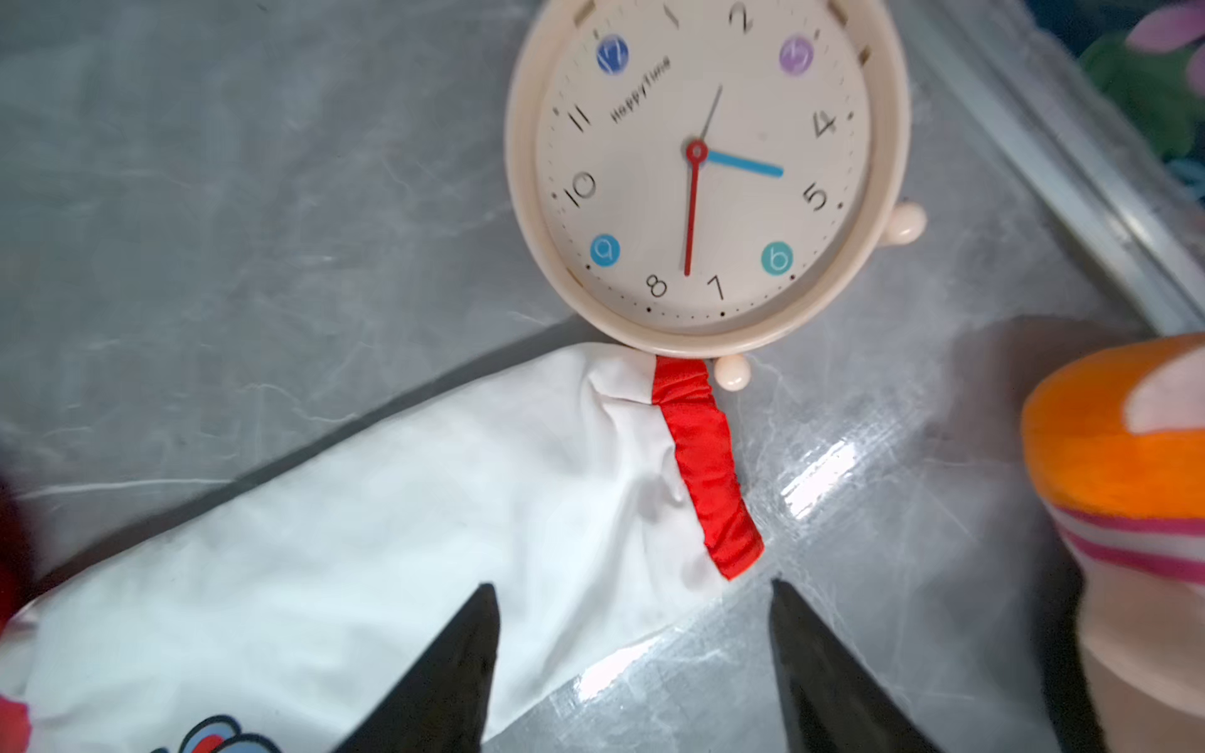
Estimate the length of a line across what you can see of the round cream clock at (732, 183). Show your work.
Physical size ≈ 12.2 cm
Edges: (508, 183), (901, 183)
Apparent size = 901 − 508 = 393 px
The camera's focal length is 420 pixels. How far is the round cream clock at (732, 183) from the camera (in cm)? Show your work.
Distance from the camera = focal length × physical size / apparent size = 420 × 12.2 / 393 = 13.0 cm
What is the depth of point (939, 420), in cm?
16.8
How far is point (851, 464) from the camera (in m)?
0.175
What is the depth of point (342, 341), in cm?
19.4
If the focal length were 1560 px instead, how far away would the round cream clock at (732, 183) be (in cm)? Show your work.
Distance from the camera = focal length × physical size / apparent size = 1560 × 12.2 / 393 = 48.4 cm
